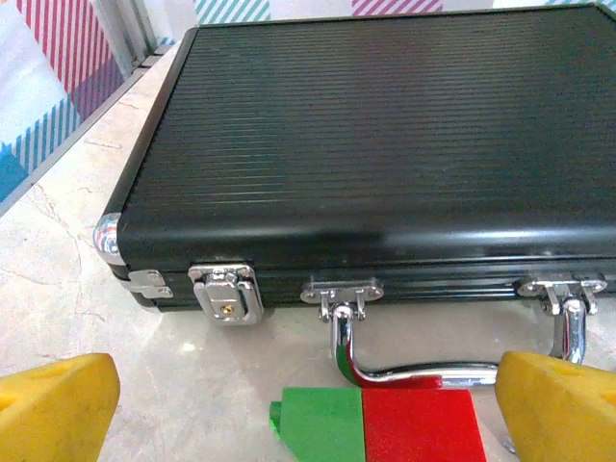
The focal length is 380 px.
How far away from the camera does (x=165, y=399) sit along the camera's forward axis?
0.551ft

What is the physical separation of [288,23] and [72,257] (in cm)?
21.1

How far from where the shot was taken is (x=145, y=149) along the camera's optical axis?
18.1 cm

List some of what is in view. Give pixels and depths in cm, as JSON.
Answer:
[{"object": "ribbed black case", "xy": [385, 144], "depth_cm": 17.2}]

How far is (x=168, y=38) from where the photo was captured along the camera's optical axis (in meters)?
0.45

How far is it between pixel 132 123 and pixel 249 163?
7.79 inches

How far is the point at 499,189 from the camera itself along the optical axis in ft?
0.49

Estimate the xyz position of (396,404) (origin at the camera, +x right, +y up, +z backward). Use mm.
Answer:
(33, -60, -132)

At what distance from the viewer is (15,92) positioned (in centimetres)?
33.2

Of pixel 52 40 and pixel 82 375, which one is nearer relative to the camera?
pixel 82 375

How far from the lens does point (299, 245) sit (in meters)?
0.15

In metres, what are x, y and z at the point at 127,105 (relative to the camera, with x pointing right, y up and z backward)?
(-0.157, 0.114, -0.336)

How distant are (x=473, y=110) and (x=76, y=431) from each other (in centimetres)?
19.8

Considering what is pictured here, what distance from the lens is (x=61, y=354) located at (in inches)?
7.30

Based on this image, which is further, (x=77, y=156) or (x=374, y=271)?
(x=77, y=156)

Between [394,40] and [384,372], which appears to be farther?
[394,40]

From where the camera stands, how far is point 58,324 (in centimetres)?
19.7

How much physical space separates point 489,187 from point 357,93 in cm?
8.7
